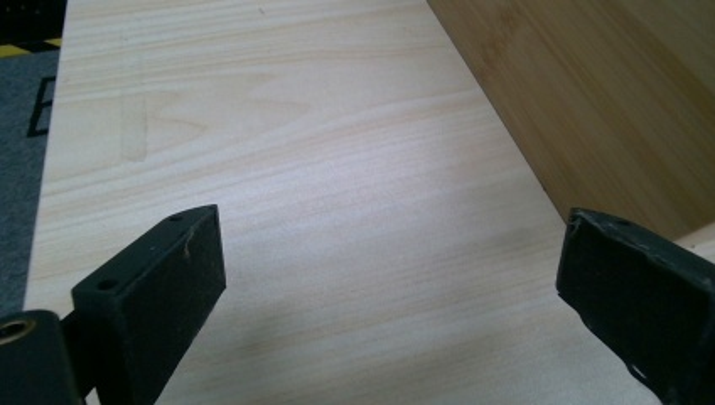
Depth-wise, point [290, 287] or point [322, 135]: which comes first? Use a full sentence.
In this photo, of point [290, 287] and point [322, 135], the one closer to the camera is point [290, 287].
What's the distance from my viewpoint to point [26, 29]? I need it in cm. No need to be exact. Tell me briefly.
Point [26, 29] appears at a camera distance of 102 cm.
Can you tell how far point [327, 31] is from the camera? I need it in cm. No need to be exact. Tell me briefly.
Point [327, 31] lies at roughly 17 cm from the camera.
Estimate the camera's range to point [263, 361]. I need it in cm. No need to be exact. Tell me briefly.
Point [263, 361] has a depth from the camera of 10 cm.
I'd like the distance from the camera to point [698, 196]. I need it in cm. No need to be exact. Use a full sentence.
From where the picture was taken, point [698, 196] is about 8 cm away.
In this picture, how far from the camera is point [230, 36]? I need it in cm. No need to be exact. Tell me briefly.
Point [230, 36] sits 17 cm from the camera.
